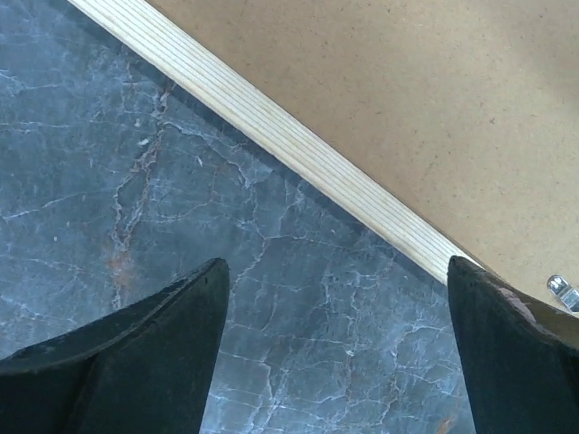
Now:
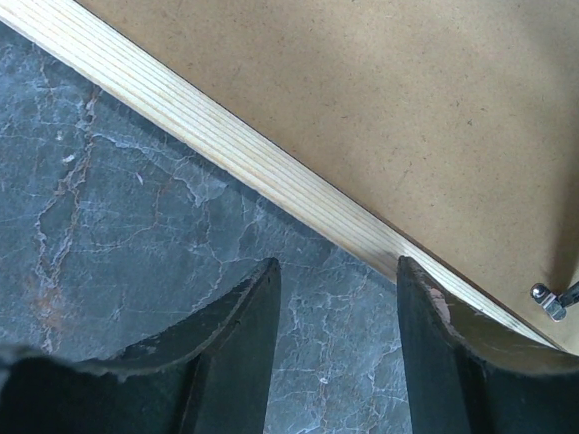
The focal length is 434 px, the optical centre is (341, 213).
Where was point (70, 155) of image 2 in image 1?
[145, 139]
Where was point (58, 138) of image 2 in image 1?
[136, 124]
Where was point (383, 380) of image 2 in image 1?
[405, 357]
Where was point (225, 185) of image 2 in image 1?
[271, 170]
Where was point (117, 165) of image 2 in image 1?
[182, 149]
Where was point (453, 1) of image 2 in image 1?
[479, 12]
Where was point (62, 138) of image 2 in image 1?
[139, 125]
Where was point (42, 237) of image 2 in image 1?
[118, 207]
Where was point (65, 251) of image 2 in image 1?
[136, 220]
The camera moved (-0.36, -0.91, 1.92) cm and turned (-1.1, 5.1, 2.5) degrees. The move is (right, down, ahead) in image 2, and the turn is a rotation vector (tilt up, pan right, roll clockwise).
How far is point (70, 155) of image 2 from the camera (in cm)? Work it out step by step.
Same point in image 1: (145, 139)
Lens distortion: small
With the camera's turn undone = (145, 139) rotated by (1.1, -5.1, -2.5) degrees = (92, 137)
Disparity in x = 92 - 70 = 22 px
Pixels from centre = 92 - 341 = -249 px
Depth = (focal length · move right - pixels from centre · move ahead) / disparity = (434 · (-0.36) - (-249) · 1.92) / 22 = (-156.24 - (-478.08)) / 22 = 321.84 / 22 = 14.6 cm
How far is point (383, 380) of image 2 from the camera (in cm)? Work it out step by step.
Same point in image 1: (405, 357)
Lens distortion: small
With the camera's turn undone = (405, 357) rotated by (1.1, -5.1, -2.5) degrees = (372, 344)
Disparity in y = 344 - 380 = -36 px
Pixels from centre = 344 - 213 = 131 px
Depth = (focal length · move down - pixels from centre · move ahead) / disparity = (434 · (-0.91) - 131 · 1.92) / (-36) = (-394.94 - 251.52) / (-36) = -646.46 / (-36) = 18.0 cm
